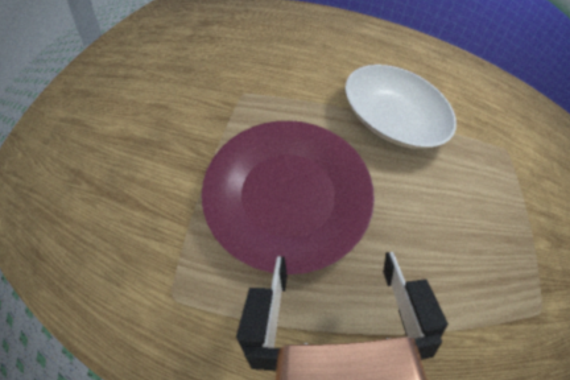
side shift to align with the bowl at column 400, row 106 (cm; count right as positive): 10.2
wrist frame vert delta from the gripper axis to the bowl at column 400, row 106 (cm; count up as positive): 8.8
end effector tip to the plate at column 288, row 197 distance (cm): 8.9
measured fingertip distance to the spot at column 87, row 228 (cm): 25.7
